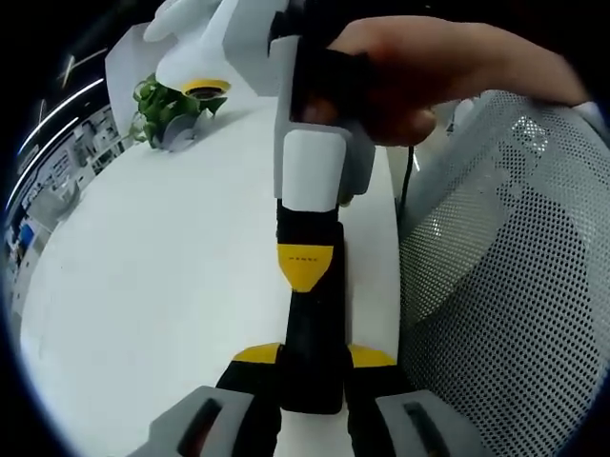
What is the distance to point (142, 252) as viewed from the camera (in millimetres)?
176

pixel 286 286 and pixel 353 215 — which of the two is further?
pixel 353 215

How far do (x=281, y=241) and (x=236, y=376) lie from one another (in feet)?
0.216

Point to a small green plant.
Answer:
[167, 109]

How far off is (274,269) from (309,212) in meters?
0.095

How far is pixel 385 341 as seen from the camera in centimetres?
12.5

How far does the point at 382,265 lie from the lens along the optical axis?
168mm

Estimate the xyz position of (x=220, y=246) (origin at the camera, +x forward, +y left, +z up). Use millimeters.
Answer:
(184, 94, -1)

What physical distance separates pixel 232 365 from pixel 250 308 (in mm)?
68

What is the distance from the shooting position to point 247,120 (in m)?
0.480

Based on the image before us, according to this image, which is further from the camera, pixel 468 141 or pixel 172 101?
pixel 172 101

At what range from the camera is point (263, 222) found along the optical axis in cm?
20.3

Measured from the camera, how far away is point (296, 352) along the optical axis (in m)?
0.102

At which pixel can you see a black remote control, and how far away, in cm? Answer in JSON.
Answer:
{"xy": [310, 324], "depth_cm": 11.4}

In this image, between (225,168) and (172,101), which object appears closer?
(225,168)

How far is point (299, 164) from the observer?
0.200 ft

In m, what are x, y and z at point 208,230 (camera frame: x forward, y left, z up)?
(0.197, 0.117, 0.015)

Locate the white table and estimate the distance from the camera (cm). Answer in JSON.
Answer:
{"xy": [152, 286], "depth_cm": 15.0}

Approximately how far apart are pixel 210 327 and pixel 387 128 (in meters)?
0.169

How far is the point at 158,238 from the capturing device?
7.52 inches
